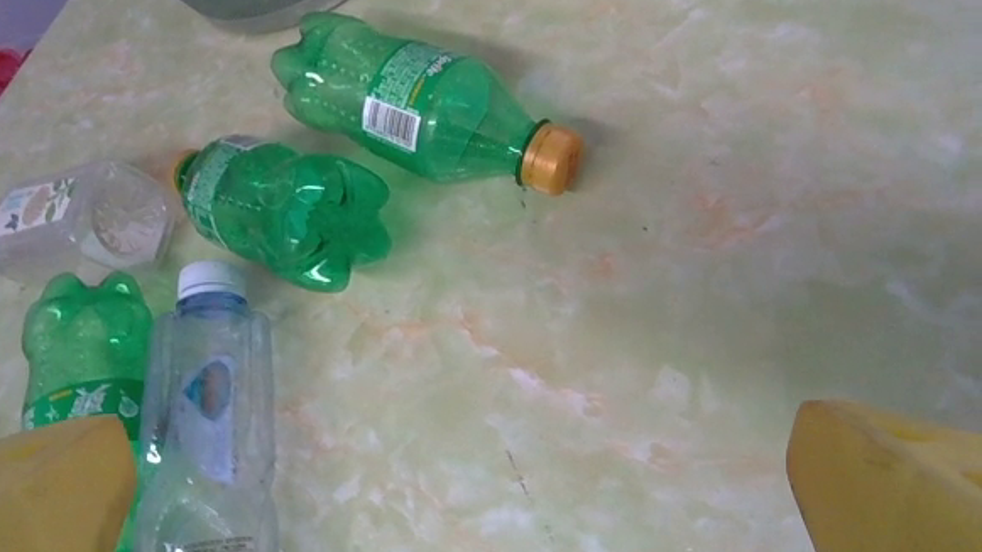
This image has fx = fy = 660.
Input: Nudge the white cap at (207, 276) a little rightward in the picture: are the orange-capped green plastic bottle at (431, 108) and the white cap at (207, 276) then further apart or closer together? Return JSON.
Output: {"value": "closer together"}
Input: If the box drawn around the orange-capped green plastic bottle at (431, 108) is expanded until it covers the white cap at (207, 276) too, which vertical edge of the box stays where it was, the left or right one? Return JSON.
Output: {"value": "right"}
